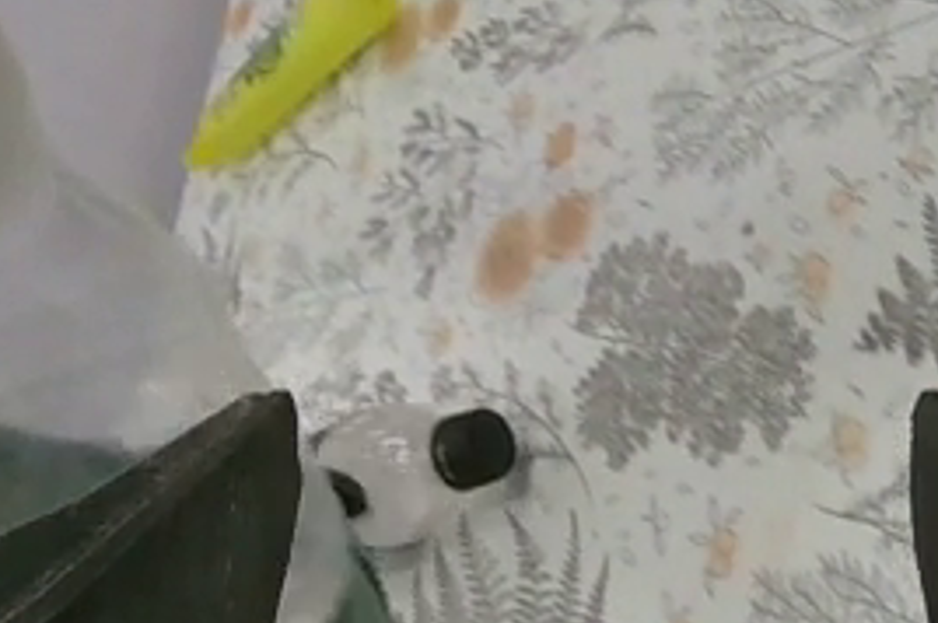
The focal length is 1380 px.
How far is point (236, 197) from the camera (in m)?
0.833
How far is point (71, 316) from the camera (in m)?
0.176
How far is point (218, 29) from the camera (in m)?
0.961
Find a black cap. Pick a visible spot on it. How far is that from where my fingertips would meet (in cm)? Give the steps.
Where the fingertips would meet: at (600, 427), depth: about 14.9 cm
Black cap: at (474, 442), depth: about 54.2 cm
Forward = object depth - fingertip depth = 54.2 - 14.9 = 39.3 cm
Right of the fingertips: about -5.4 cm
Down from the fingertips: about 5.7 cm
Straight-line distance = sqrt(forward^2 + right^2 + down^2) = sqrt(39.3^2 + (-5.4)^2 + 5.7^2) = 40.1 cm
